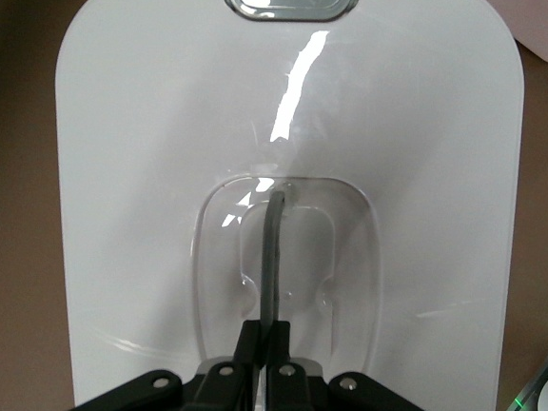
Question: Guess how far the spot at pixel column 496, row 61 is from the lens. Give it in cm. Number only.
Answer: 17.0

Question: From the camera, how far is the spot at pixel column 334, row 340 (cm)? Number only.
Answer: 19.8

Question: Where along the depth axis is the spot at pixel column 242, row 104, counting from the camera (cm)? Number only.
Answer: 17.7

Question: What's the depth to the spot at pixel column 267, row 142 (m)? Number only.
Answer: 0.180

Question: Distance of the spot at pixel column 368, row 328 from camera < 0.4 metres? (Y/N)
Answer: Y

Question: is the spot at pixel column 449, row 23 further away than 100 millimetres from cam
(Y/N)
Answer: Y

